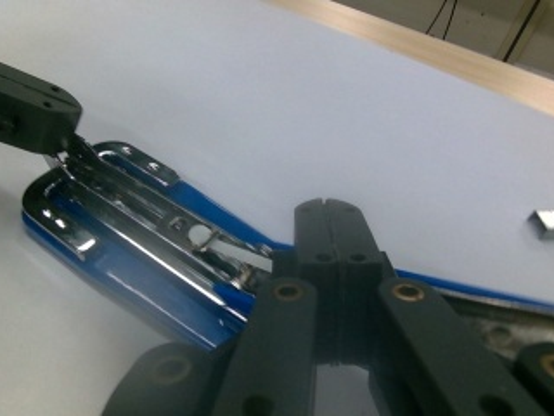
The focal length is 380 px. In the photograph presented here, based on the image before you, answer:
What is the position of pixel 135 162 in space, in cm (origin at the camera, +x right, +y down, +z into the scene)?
(-6.3, -2.1, 17.1)

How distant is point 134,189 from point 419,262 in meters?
0.126

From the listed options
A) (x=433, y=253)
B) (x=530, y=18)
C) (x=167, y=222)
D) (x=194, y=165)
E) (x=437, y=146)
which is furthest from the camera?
(x=530, y=18)

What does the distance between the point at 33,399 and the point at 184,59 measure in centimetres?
21.6

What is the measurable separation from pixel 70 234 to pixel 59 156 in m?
0.035

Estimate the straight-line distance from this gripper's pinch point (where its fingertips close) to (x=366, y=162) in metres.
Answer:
0.106

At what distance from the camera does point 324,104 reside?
0.781 feet

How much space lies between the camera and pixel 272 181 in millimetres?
193

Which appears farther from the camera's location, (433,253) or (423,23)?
(423,23)

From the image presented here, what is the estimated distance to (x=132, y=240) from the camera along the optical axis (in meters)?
0.143

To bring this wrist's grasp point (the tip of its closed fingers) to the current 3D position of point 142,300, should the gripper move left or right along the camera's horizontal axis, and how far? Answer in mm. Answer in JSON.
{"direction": "left", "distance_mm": 61}

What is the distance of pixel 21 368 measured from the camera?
130mm

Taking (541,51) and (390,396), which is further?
(541,51)

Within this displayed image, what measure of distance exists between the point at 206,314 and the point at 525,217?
0.164 meters

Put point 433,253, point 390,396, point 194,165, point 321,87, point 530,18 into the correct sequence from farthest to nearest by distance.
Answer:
point 530,18 > point 321,87 > point 194,165 > point 433,253 > point 390,396

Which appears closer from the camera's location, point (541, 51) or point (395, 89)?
point (395, 89)

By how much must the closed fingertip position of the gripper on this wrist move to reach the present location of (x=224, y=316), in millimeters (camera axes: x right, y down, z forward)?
(-30, 29, 12)

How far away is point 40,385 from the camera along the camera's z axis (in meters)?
0.126

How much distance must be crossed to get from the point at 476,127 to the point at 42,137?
234 millimetres

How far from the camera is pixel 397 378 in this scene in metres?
0.062

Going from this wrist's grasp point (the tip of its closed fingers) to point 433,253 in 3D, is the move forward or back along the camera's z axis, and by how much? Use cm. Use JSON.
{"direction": "forward", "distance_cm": 5.7}

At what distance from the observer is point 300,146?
0.694 ft

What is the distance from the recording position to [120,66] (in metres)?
0.253

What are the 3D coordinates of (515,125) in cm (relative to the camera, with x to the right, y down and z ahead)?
(15.4, -5.3, 23.7)

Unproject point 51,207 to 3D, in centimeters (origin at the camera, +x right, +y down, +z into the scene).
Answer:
(-9.0, 0.0, 15.3)

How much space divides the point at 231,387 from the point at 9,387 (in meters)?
0.118

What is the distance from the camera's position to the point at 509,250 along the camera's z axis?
17.3 centimetres
